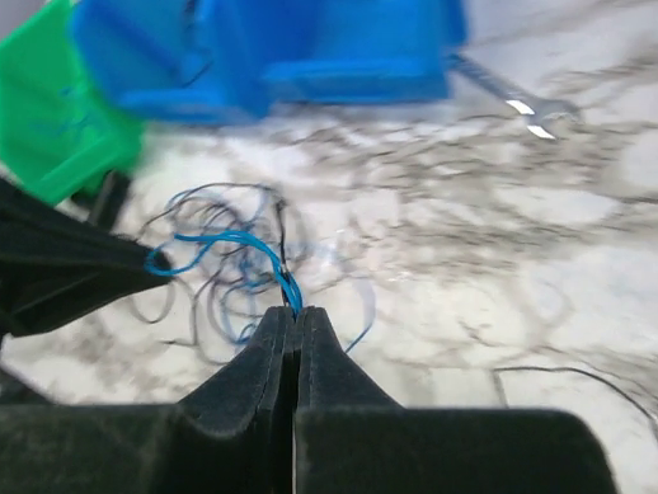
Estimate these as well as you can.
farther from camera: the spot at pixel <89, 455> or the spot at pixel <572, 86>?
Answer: My answer is the spot at pixel <572, 86>.
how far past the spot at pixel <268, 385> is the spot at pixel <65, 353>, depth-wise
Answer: 15.2 in more distance.
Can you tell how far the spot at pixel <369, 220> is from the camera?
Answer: Roughly 15.0 in from the viewpoint.
